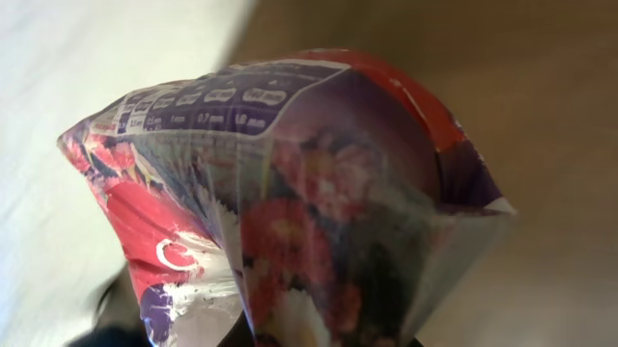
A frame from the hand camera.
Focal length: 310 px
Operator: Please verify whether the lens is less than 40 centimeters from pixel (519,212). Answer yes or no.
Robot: yes
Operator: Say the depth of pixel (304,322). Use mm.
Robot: 64 millimeters
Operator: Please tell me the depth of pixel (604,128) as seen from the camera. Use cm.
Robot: 16.9 centimeters
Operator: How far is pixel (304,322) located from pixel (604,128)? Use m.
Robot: 0.202 meters
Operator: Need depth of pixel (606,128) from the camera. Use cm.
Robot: 16.9 centimeters
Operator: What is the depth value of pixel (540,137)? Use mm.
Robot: 185 millimeters
